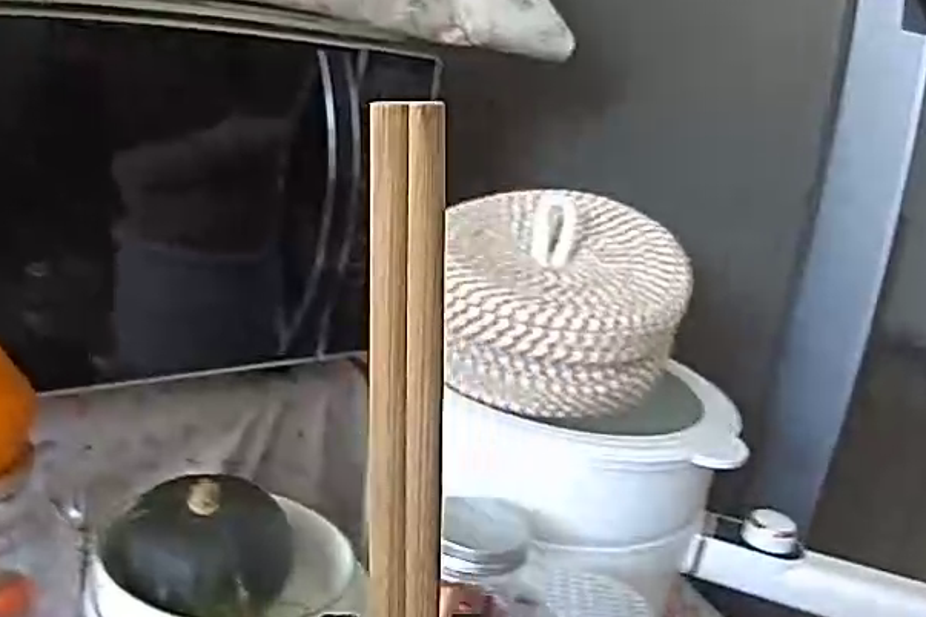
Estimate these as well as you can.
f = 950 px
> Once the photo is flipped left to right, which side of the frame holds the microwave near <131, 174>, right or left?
Right.
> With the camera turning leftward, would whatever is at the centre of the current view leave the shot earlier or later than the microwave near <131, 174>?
Earlier.
